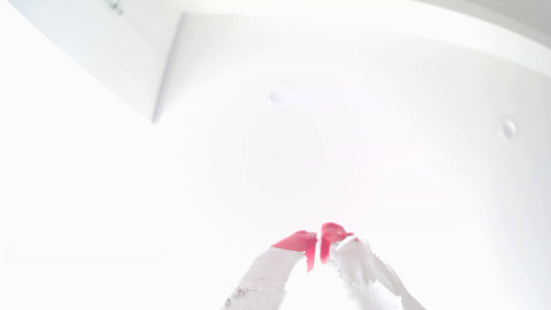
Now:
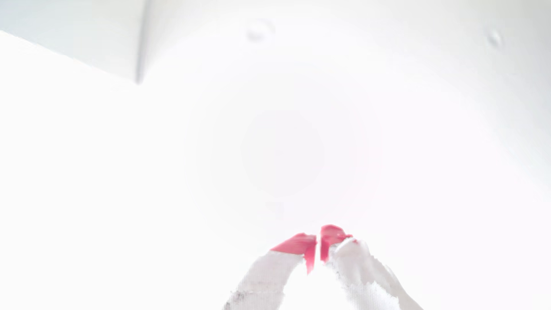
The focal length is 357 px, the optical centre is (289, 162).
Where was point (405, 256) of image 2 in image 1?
out of view
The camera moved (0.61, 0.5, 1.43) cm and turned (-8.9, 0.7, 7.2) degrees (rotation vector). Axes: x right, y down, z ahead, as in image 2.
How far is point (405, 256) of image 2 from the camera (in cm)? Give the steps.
Same point in image 1: out of view, so can't triangulate
Depth by eye ≈ 23.4 cm
